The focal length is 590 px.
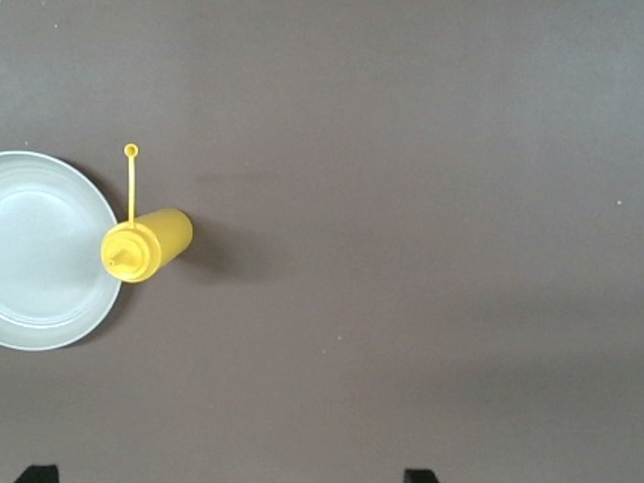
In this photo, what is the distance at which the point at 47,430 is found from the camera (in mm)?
604

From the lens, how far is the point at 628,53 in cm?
57.3

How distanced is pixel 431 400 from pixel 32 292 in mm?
426

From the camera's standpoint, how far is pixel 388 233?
587 millimetres

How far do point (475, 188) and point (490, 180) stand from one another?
0.016 m

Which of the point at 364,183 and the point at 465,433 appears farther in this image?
the point at 465,433

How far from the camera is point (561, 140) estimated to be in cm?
58.2

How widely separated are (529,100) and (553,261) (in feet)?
0.518

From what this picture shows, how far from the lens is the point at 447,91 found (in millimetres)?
571

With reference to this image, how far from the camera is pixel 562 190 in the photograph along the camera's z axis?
0.588 metres

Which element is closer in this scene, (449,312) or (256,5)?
(256,5)

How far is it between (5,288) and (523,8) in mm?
572

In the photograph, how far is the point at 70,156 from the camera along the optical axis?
0.565 m

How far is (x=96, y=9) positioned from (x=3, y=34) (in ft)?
0.308

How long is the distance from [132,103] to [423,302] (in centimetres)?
34.7

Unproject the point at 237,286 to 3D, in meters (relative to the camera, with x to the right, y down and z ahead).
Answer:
(-0.086, 0.046, 0.588)

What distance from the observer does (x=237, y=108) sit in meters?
0.565

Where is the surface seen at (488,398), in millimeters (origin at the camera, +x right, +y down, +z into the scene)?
(172, 164, 615)

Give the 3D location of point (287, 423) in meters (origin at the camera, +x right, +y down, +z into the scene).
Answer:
(-0.037, 0.193, 0.611)

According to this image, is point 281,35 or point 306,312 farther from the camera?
point 306,312

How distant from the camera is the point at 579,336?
1.999 ft
